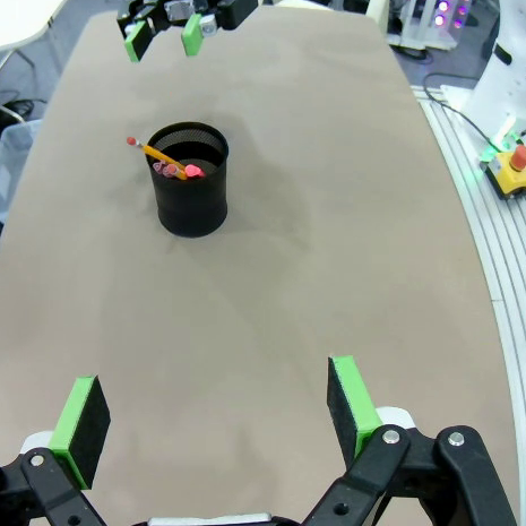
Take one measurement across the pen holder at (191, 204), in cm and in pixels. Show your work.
True size: about 12.6 cm
Opposite edges: (187, 122), (187, 236)
Size in the image = 236 - 122 = 114 px
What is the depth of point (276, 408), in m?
0.37
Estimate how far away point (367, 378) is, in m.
0.38
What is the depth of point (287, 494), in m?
0.33
